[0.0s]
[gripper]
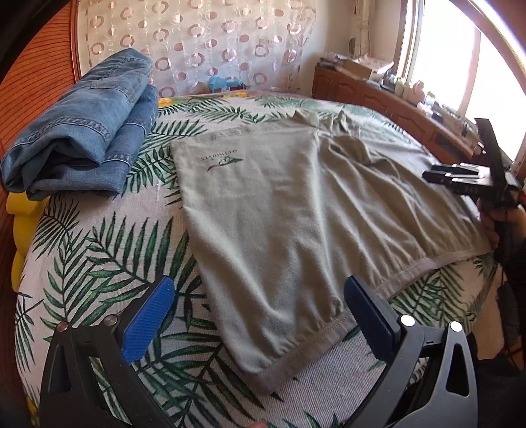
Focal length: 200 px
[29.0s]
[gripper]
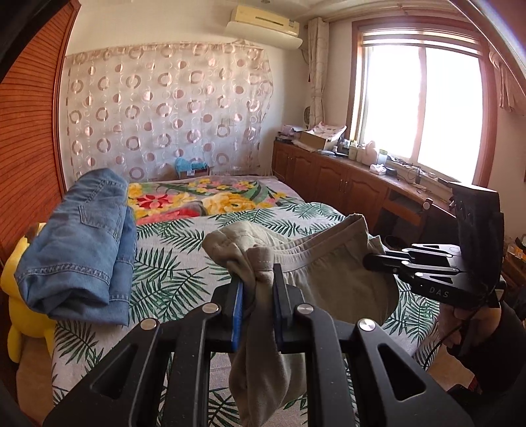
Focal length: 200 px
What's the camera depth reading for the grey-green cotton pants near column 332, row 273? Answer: 15.4 cm.
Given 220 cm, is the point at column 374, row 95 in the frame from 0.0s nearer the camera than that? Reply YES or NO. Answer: YES.
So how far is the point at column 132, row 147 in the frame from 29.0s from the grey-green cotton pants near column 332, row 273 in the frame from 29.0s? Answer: 200.9 cm.
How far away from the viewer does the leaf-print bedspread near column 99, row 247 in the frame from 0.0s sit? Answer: 12.1 cm.
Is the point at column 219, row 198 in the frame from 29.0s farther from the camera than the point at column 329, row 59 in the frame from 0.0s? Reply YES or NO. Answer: NO.
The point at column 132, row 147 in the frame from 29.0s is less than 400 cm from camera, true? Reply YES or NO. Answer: YES.
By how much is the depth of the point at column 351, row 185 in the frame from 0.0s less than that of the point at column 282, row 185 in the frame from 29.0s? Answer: 131.2 cm.
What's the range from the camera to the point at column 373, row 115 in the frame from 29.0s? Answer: 153.1 cm.
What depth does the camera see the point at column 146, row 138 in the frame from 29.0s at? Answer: 159.4 cm.
